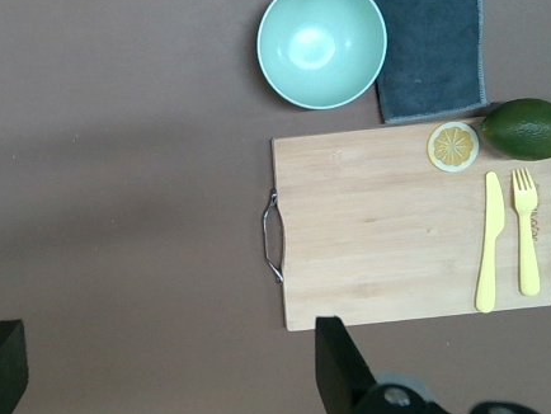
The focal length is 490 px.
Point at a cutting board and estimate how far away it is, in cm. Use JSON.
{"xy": [384, 227], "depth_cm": 57.3}
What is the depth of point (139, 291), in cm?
59.2
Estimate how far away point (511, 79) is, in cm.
56.0
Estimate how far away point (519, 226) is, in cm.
57.4
